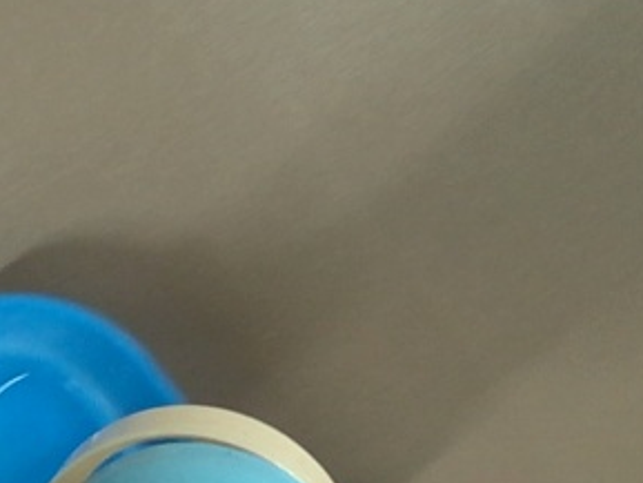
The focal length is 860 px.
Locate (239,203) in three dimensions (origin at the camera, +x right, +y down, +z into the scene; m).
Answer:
(-0.021, -0.009, 0.214)

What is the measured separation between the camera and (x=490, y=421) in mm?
229

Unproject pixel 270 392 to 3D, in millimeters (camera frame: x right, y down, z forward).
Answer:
(-13, 39, 221)

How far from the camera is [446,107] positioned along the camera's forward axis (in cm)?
21.7

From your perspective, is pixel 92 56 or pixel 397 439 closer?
pixel 92 56

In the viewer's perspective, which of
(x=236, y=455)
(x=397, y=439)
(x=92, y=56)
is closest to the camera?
(x=236, y=455)

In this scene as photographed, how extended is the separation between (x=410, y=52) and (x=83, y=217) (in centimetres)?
9.1

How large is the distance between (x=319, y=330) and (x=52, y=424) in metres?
0.07

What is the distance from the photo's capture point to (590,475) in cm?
23.4

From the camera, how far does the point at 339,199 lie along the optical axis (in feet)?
0.71

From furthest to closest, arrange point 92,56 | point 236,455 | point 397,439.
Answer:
point 397,439 > point 92,56 > point 236,455

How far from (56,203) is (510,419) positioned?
12.9cm

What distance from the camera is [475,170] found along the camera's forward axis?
0.22 meters

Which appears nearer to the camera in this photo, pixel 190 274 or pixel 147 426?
pixel 147 426

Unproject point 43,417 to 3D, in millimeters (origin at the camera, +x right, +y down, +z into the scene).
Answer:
(-70, 44, 212)

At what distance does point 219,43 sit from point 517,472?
0.14 meters

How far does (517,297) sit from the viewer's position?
8.87 inches

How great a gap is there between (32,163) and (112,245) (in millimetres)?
28

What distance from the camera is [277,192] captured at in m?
0.21

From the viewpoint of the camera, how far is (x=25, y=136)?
0.674ft

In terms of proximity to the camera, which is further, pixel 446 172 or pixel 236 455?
pixel 446 172

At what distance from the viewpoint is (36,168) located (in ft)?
0.68

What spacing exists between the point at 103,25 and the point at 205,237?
57mm
